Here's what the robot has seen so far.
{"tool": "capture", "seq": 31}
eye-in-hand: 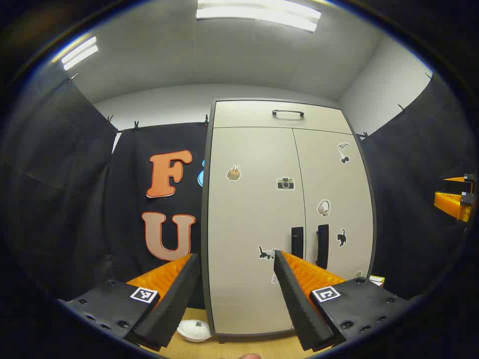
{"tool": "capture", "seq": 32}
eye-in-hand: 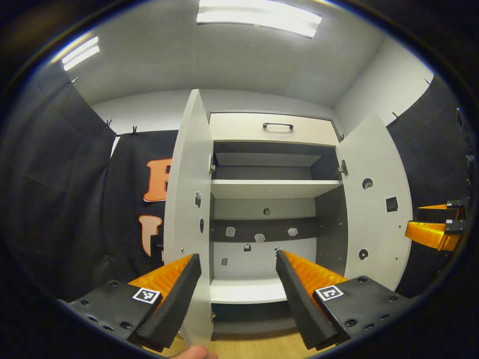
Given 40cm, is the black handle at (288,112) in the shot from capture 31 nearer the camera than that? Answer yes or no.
No
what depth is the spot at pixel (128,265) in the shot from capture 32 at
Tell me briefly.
It's about 56.8cm away.
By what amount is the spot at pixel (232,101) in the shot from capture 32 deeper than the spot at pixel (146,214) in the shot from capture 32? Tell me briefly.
Depth difference is 60.1cm.
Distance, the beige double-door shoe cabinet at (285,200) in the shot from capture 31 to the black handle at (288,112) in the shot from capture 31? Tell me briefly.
They're about 38.2cm apart.
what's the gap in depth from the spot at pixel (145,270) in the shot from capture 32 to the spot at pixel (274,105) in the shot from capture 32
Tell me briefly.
The spot at pixel (274,105) in the shot from capture 32 is farther by 68.8cm.
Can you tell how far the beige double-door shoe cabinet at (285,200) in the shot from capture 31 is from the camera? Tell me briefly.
It's roughly 41.7cm from the lens.
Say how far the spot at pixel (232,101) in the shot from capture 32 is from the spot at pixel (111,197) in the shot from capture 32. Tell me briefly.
I get 122.3cm.
